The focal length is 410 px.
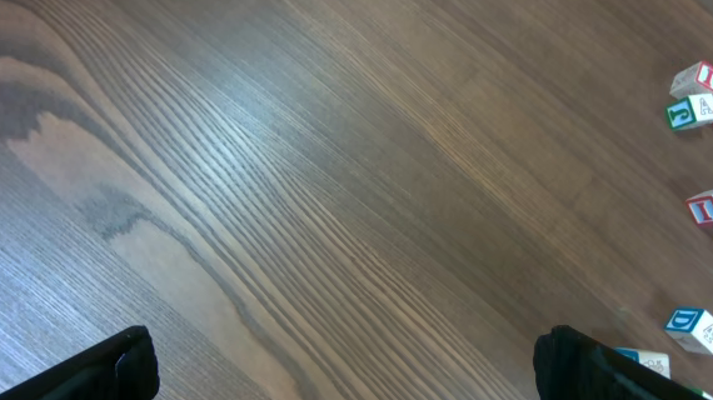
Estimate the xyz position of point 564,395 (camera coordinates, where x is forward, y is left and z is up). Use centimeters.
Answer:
(8.9, -4.6, -4.3)

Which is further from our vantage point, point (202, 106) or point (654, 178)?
point (654, 178)

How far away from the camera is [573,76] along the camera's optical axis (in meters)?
0.45

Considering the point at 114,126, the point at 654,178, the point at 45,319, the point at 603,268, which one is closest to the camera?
the point at 45,319

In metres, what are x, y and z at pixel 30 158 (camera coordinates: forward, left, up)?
(0.342, 0.279, 0.036)

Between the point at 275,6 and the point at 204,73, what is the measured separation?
101mm

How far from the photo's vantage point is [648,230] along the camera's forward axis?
41.8 cm

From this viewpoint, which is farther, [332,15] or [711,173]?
[711,173]

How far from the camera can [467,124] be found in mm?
412

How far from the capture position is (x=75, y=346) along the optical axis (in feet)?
1.04

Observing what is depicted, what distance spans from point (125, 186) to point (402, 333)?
27.3 cm

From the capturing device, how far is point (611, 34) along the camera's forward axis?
1.527 ft

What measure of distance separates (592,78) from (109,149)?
1.624 feet

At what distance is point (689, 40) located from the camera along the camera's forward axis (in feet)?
1.58

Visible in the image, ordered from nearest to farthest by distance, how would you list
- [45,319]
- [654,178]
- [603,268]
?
[45,319] → [603,268] → [654,178]

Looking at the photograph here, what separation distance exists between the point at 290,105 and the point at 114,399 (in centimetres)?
33.4

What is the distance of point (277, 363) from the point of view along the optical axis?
33.8 centimetres

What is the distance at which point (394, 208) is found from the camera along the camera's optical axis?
1.252ft

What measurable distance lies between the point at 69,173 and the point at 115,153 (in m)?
0.04

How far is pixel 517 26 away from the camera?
44.7 cm

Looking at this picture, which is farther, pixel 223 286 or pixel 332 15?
pixel 332 15

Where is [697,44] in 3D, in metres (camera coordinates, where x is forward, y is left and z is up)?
(0.482, -0.404, 0.184)

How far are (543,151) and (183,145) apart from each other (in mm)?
353
